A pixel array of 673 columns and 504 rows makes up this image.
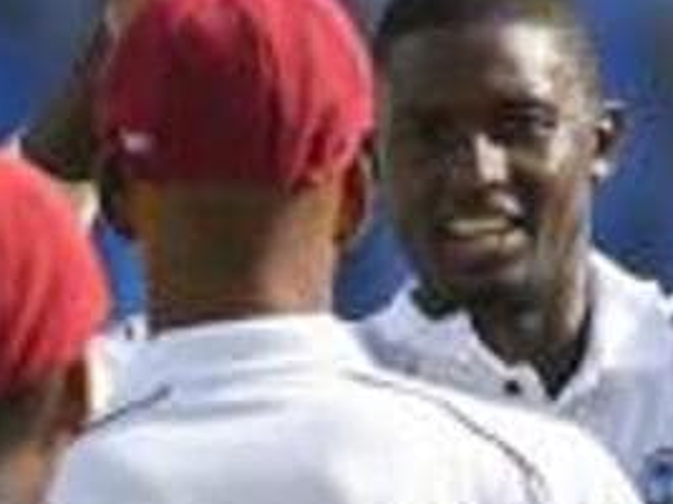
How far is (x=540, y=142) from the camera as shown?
14.1 m

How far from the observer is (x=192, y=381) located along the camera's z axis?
39.3ft

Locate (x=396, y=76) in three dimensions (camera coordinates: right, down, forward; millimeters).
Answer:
(61, -177, 14234)

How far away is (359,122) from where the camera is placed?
12.1 m

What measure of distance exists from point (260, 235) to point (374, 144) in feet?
2.44

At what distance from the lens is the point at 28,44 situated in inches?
978

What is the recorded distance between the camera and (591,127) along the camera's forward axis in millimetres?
14271

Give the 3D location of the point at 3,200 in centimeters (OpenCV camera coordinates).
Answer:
(-26, -4, 1089)

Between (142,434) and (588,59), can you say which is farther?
(588,59)

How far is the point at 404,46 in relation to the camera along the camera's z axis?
562 inches

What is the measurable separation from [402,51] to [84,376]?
11.0ft

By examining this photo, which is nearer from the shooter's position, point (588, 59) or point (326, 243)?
point (326, 243)

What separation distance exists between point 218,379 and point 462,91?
2.21m

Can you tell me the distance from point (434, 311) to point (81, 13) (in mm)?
10521

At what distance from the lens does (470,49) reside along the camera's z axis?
1421cm

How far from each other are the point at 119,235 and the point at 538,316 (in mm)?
1430

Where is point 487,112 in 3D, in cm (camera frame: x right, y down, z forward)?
(15, -14, 1412)

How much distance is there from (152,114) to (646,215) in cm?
1223

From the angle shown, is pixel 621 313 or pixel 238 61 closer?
pixel 238 61

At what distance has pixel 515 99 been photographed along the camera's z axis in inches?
556

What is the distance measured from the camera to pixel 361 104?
1211cm
